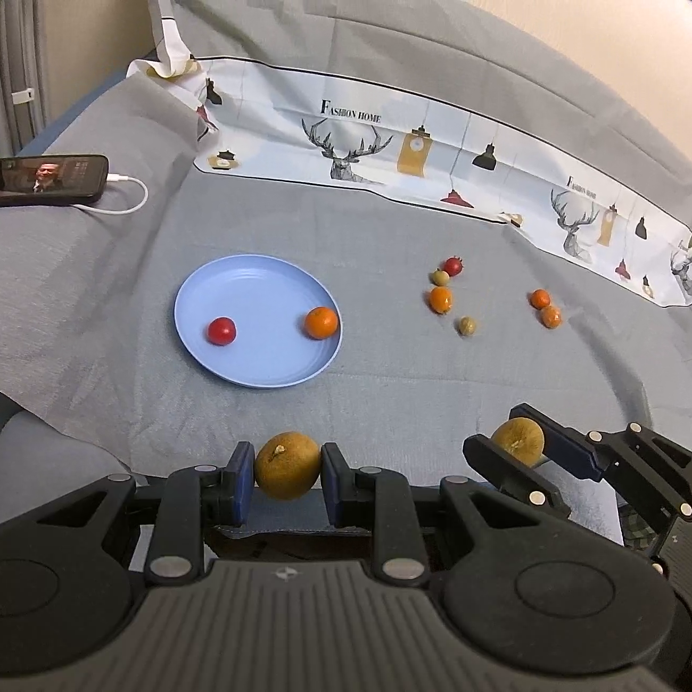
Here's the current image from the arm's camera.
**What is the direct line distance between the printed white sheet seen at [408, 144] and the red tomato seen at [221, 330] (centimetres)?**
Looks like 58.8 centimetres.

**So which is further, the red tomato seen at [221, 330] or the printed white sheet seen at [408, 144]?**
It would be the printed white sheet.

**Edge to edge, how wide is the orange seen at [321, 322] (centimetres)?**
My estimate is 4.1 centimetres.

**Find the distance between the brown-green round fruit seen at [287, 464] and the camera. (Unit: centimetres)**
Close to 12.9 centimetres.

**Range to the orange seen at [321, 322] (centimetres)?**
I'd estimate 45.2 centimetres.

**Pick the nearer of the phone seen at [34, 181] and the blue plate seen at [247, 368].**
It looks like the phone is nearer.

